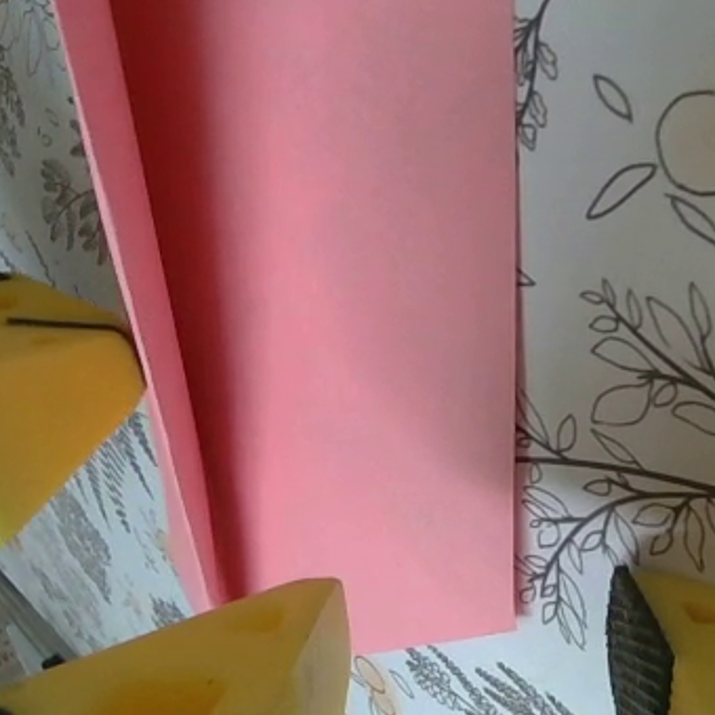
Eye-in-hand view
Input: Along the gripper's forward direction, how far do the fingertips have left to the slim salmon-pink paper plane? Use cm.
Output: roughly 3.5 cm
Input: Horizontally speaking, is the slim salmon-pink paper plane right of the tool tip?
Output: no
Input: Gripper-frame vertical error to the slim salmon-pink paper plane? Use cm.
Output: 5.9 cm up
